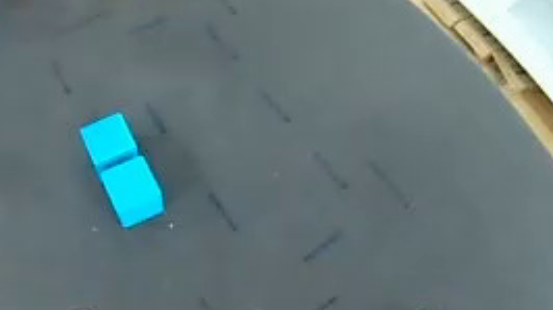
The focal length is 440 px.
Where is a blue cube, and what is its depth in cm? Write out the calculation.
Position in the image: (129, 182)
Endpoints: (120, 163), (146, 219)
Span in pixels = sqrt((146 - 120)**2 + (219 - 163)**2) = 62 px
Physical span ~ 3.9 cm
Distance from the camera = focal length * physical span / span in pixels = 440 * 3.9 / 62 = 27.7 cm
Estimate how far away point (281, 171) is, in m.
0.313
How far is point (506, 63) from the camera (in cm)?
140.4
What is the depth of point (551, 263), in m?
0.315
